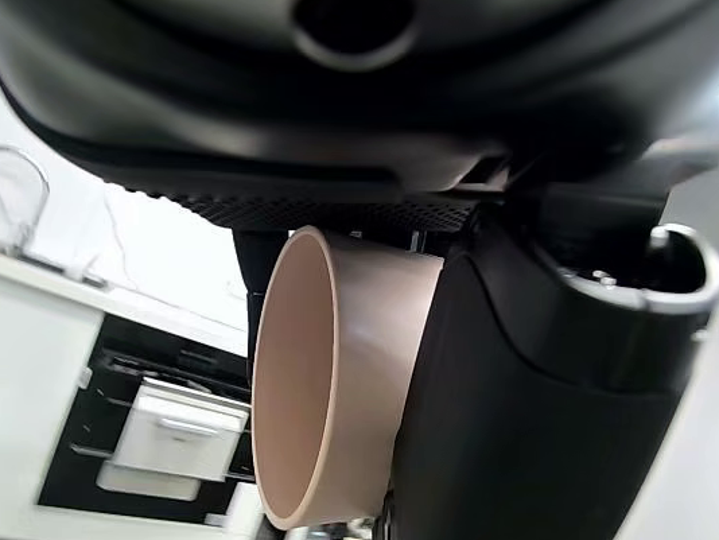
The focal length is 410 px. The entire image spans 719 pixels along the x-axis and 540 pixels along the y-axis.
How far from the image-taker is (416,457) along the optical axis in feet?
0.244

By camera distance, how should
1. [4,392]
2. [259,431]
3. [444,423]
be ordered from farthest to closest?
[4,392]
[259,431]
[444,423]

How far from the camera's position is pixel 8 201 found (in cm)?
146.8

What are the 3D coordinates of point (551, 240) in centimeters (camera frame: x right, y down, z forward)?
(2.8, -0.4, 6.0)

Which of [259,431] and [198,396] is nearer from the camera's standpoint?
[259,431]

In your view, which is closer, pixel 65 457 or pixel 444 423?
pixel 444 423

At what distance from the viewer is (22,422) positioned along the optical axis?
3.560 feet

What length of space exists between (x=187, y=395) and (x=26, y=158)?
3.593 ft

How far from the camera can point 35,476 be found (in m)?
1.098

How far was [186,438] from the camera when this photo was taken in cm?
109.6

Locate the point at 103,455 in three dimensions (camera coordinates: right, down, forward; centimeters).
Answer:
(-74.7, 54.2, 114.9)

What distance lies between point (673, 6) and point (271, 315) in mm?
116

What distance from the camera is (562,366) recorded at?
0.055 metres

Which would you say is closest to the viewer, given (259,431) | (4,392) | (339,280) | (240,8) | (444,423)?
(240,8)

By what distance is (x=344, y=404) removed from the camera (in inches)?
3.23

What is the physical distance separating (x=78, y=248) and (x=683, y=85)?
73.51 inches

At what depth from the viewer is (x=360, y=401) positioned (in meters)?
0.083

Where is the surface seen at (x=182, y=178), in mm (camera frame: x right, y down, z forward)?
(-27, -14, 63)

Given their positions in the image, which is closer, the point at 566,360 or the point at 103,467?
the point at 566,360

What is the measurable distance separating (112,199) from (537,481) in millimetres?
1849

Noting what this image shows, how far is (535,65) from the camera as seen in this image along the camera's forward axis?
4.7 centimetres

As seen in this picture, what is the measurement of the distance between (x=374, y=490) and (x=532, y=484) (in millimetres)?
39

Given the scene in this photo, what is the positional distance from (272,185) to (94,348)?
134.4 cm
